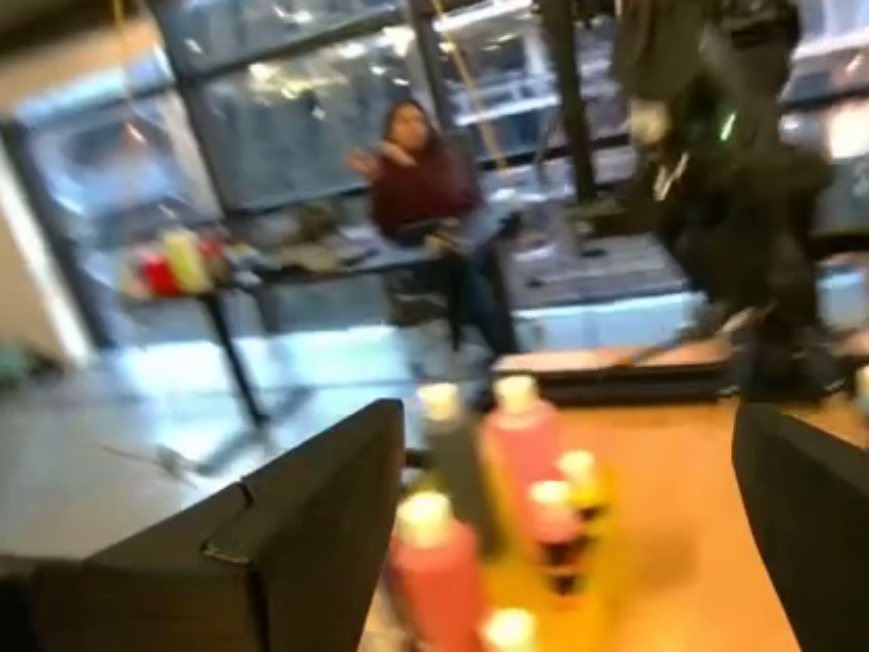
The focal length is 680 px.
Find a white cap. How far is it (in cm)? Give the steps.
Position in the image: (426, 511)
Edges: (424, 492), (424, 546)
Apparent size = 546 − 492 = 54 px
Physical size ≈ 3.1 cm
Distance from the camera = focal length × physical size / apparent size = 680 × 3.1 / 54 = 39.0 cm
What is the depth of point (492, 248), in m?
2.355
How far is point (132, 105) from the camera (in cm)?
409.2
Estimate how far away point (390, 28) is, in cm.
352.8
